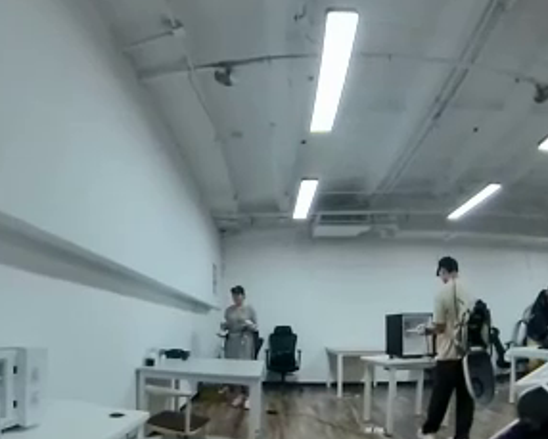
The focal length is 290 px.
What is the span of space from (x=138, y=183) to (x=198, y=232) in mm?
1708

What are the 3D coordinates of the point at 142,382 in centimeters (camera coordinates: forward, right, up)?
(179.2, -96.2, -122.9)

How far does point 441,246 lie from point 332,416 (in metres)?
3.934

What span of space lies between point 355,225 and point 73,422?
4.789m

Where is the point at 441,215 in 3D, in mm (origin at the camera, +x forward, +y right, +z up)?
(5236, 2998, 172)

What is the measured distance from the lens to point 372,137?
12.058 feet

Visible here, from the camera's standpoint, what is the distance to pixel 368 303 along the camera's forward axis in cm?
502.2

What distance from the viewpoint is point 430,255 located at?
17.753ft

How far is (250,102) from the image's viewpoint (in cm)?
292.2

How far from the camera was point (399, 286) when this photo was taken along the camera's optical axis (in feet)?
16.939

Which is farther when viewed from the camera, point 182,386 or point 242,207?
point 242,207

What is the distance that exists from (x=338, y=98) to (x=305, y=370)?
4101 millimetres

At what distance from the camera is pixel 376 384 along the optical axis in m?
4.503

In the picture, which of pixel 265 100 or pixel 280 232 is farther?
pixel 280 232

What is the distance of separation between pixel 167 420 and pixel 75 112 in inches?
81.11

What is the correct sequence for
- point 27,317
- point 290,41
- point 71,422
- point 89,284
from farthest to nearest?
point 290,41
point 89,284
point 27,317
point 71,422

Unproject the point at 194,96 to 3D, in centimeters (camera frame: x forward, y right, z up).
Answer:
(256.3, -65.9, 113.2)

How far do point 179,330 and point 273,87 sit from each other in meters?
2.714

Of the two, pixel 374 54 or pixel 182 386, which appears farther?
pixel 182 386

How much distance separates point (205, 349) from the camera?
12.954ft

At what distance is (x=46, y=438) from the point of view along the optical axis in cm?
46.0

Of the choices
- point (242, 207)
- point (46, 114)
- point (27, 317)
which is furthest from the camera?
point (242, 207)

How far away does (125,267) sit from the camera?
164.6 centimetres
